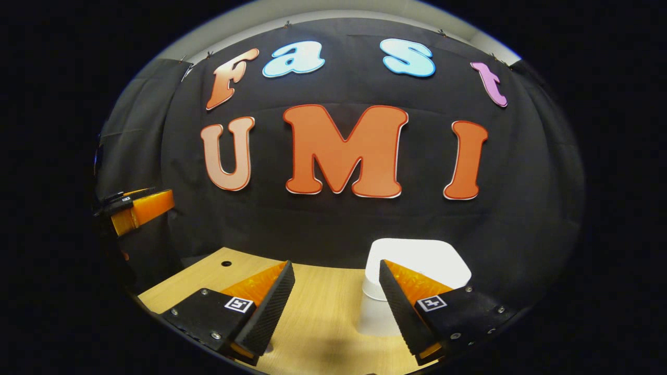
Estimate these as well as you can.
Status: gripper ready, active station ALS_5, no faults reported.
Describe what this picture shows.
A fisheye view shows a two-fingered gripper with black and orange jaws over a light wooden table with a white rounded object on it, facing a black curtain with colourful letters spelling "Fast UMI".
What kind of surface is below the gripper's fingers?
It is a light wooden tabletop.
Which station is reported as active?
The active station is ALS_5.
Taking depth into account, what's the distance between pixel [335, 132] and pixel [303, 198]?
Estimated: 22.5 centimetres.
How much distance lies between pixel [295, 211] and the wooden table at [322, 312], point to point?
roughly 36.4 centimetres
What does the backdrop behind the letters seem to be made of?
It seems to be made of black fabric.
